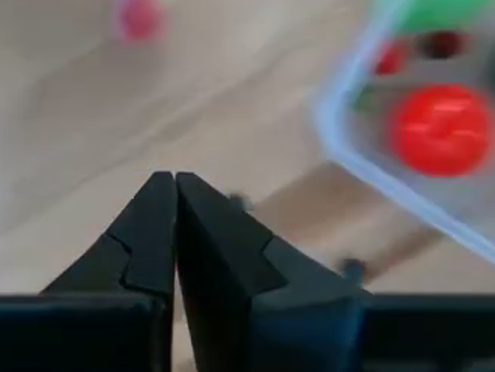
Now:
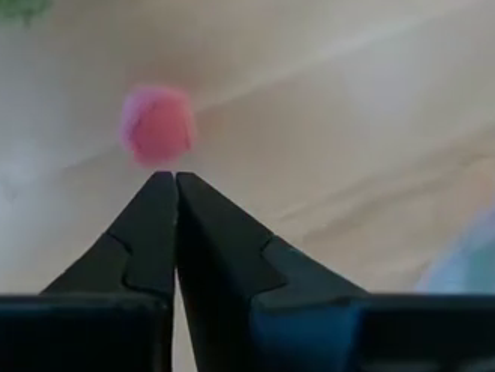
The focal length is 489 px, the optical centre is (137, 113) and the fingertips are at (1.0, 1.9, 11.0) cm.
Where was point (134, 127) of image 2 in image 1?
[125, 15]
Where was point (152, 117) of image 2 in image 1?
[137, 6]
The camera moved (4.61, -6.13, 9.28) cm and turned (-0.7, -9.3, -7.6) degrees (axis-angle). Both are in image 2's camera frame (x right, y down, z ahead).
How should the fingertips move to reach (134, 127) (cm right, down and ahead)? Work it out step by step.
Match in image 1: (125, 15)
Lens distortion: small
Corrected for the turn = (125, 15) rotated by (0.7, 9.3, 7.6) degrees = (218, 12)
Disparity in y = 12 - 127 = -115 px
Pixels from centre = 12 - 113 = -101 px
Depth = (focal length × move down - pixels from centre × move ahead) / disparity = (489 × (-6.13) - (-101) × 9.28) / (-115) = (-2997.57 - (-937.28)) / (-115) = -2060.29 / (-115) = 17.9 cm
Right of the camera = (x - centre x) × depth / focal length = (134 - 137) × 17.9 / 489 = -0.1 cm
Down from the camera = (y - centre y) × depth / focal length = (127 - 113) × 17.9 / 489 = 0.5 cm
Offset = (right, down, depth) - fingertips = (-0.1, 0.5, 17.9) - (1.0, 1.9, 11.0) = (-1.1, -1.4, 6.9) cm
Is that point where the fingertips would close? no
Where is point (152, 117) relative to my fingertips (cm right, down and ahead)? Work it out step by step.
Match in image 1: (137, 6)
Lens distortion: small
Corrected for the turn = (137, 6) rotated by (0.7, 9.3, 7.6) degrees = (232, 4)
Disparity in y = 4 - 117 = -113 px
Pixels from centre = 4 - 113 = -109 px
Depth = (focal length × move down - pixels from centre × move ahead) / disparity = (489 × (-6.13) - (-109) × 9.28) / (-113) = (-2997.57 - (-1011.52)) / (-113) = -1986.05 / (-113) = 17.6 cm
Right of the camera = (x - centre x) × depth / focal length = (152 - 137) × 17.6 / 489 = 0.5 cm
Down from the camera = (y - centre y) × depth / focal length = (117 - 113) × 17.6 / 489 = 0.1 cm
Offset = (right, down, depth) - fingertips = (0.5, 0.1, 17.6) - (1.0, 1.9, 11.0) = (-0.5, -1.8, 6.6) cm
Is that point where the fingertips would close? no
